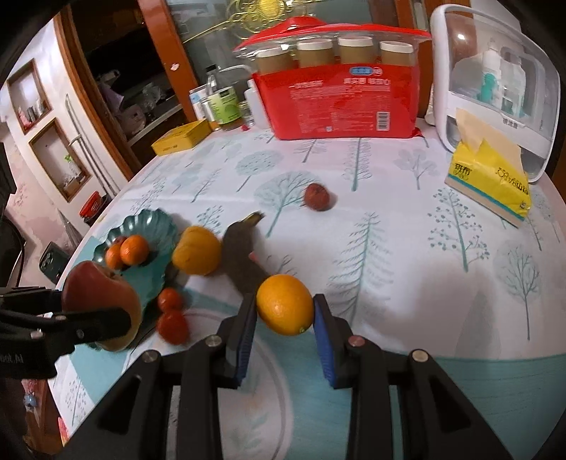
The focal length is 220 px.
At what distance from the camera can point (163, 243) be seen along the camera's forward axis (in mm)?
271

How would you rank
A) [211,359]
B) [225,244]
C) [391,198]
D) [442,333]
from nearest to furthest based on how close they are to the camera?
[211,359] → [442,333] → [225,244] → [391,198]

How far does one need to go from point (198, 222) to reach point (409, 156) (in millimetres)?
346

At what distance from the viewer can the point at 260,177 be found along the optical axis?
0.33 meters

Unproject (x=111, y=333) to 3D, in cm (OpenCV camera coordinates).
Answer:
(-10.4, 5.4, 9.2)

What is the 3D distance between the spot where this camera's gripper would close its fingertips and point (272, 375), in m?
0.08

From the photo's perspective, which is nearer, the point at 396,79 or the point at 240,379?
the point at 240,379

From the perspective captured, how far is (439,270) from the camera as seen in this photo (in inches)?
6.74

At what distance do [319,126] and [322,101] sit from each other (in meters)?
0.05

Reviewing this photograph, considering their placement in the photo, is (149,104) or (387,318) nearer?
(387,318)

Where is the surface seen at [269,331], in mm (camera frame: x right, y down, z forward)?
(-13, 77, 180)

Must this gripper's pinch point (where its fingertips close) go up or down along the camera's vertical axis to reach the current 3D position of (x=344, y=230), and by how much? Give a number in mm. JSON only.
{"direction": "up", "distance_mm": 50}

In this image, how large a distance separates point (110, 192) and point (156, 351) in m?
1.67

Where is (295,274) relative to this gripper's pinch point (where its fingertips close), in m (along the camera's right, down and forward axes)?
(0.010, -0.007, 0.081)

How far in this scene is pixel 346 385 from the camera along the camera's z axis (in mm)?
67

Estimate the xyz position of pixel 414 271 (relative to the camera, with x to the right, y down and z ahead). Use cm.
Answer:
(12.5, 2.6, 18.0)

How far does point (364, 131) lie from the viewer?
0.34 metres

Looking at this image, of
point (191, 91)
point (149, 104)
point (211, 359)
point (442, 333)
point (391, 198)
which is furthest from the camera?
point (149, 104)

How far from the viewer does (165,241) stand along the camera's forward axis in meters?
0.27

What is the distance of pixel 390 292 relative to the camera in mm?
174

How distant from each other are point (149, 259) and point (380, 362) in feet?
1.00

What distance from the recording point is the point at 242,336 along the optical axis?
0.277 feet

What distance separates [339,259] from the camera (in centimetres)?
20.8

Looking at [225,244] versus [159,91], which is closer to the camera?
[225,244]

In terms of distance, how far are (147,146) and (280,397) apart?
5.123ft

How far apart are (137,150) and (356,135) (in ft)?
4.50

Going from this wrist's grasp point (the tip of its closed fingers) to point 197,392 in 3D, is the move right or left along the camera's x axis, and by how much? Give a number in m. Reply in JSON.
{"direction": "left", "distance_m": 0.028}
